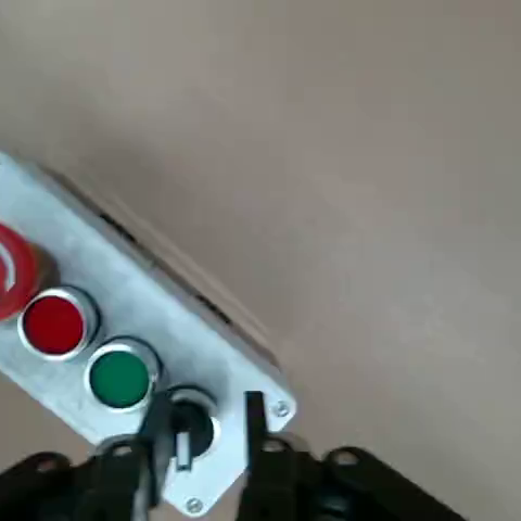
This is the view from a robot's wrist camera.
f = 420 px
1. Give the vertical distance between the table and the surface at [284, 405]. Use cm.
About 6.6 cm.
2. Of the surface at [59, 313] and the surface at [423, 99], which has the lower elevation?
The surface at [423, 99].
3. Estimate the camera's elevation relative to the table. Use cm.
About 23.9 cm.
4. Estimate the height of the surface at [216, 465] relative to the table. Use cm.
About 6.8 cm.
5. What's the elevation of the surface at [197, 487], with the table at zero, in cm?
About 6.8 cm.
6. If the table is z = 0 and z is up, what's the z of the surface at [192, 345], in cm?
About 6.8 cm.
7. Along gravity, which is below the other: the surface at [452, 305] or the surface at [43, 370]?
The surface at [452, 305].
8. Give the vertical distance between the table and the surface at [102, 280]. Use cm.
About 6.8 cm.
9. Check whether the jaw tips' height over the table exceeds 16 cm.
No.
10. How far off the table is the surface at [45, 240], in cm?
About 6.7 cm.
